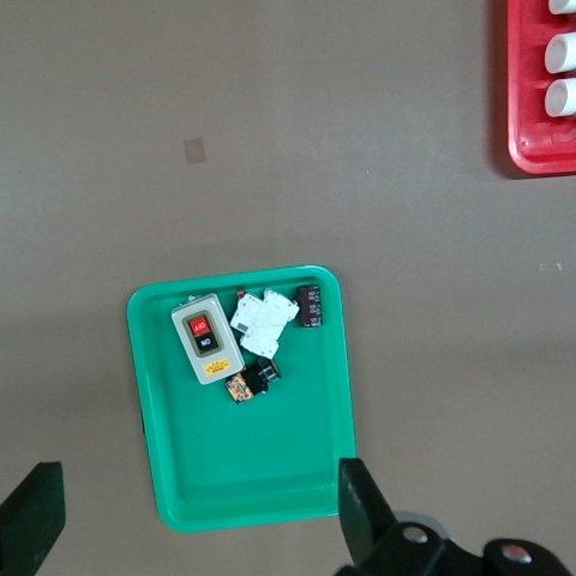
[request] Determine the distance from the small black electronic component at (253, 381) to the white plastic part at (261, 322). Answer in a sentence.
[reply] My estimate is 8 centimeters.
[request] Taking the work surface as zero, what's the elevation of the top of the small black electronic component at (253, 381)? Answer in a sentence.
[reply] It reaches 3 centimeters.
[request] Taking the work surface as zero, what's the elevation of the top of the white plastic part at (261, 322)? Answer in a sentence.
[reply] Its top is 4 centimeters up.
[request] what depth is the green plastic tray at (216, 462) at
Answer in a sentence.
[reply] Its depth is about 62 centimeters.
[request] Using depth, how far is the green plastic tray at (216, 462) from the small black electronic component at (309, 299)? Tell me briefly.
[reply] Around 25 centimeters.
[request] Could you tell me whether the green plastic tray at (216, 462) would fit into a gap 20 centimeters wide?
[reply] no
